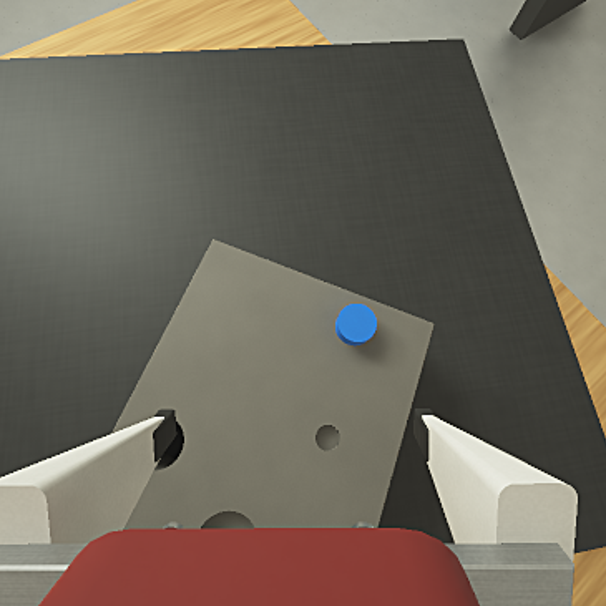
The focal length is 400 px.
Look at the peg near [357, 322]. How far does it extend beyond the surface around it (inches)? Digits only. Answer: 0.4
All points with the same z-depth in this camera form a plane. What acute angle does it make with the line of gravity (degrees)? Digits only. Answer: 74
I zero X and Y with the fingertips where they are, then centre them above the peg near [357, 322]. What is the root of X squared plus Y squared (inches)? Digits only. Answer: 2.4
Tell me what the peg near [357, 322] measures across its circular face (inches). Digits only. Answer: 0.8
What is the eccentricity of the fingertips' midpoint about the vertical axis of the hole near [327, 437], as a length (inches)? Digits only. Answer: 0.8
